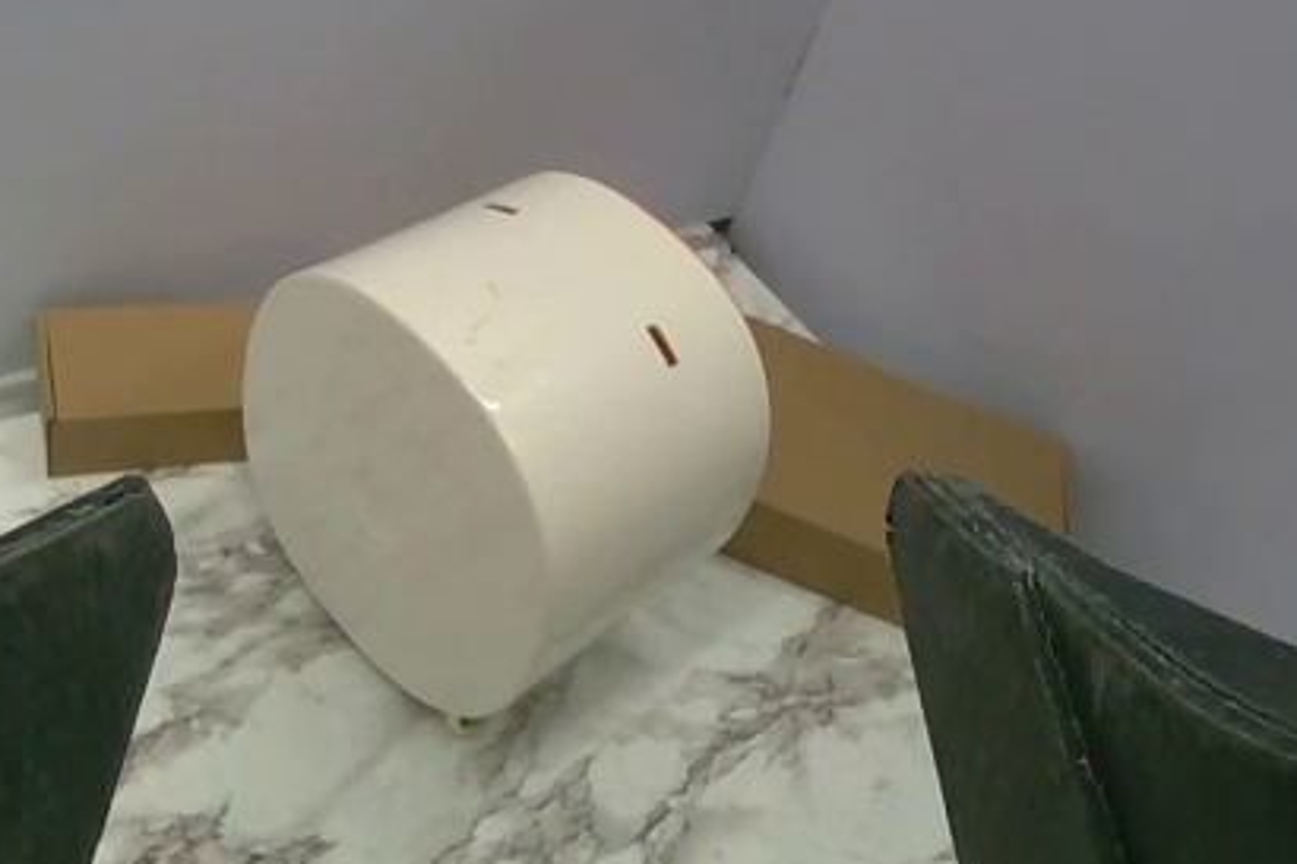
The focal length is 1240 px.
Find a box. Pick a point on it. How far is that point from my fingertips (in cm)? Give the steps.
Where the fingertips would meet: pixel (530, 500), depth ≈ 14.9 cm
Box: pixel (140, 384), depth ≈ 73.3 cm
Ahead = object depth - fingertip depth = 73.3 - 14.9 = 58.4 cm
Right of the fingertips ≈ -25.9 cm
Down from the fingertips ≈ 0.4 cm
Distance = √(ahead² + right² + down²) = √(58.4² + (-25.9)² + 0.4²) = 63.9 cm
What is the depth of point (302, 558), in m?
0.69
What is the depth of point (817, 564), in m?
0.82
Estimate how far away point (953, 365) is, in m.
1.00
